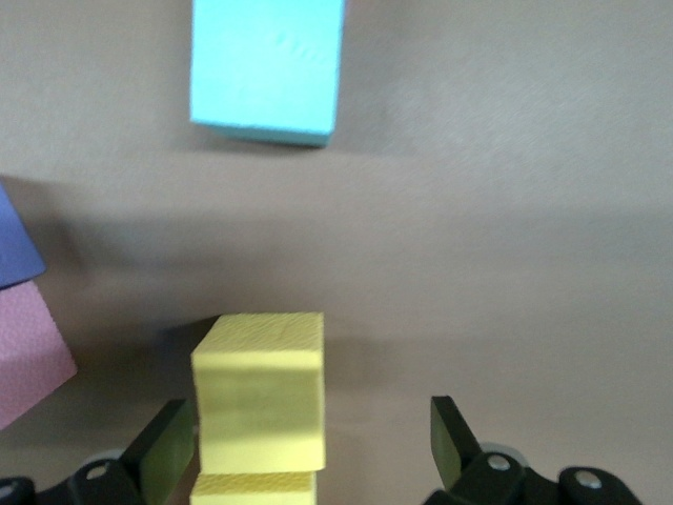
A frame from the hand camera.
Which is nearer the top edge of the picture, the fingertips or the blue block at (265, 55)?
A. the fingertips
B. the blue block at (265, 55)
B
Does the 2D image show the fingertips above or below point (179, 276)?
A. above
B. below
B
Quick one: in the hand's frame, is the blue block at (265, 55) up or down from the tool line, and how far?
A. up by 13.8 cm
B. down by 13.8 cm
A
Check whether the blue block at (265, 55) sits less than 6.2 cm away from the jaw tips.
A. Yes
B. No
B
